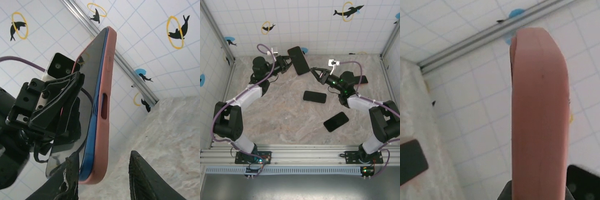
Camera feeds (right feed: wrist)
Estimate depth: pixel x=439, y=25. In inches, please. About 27.5 inches.
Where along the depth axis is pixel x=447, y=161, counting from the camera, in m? About 0.735 metres.
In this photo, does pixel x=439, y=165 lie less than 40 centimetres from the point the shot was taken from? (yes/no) No.
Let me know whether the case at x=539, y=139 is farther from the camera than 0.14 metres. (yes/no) No.
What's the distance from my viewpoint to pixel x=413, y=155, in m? About 0.595 metres.
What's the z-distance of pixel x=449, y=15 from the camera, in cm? About 67.1 centimetres.
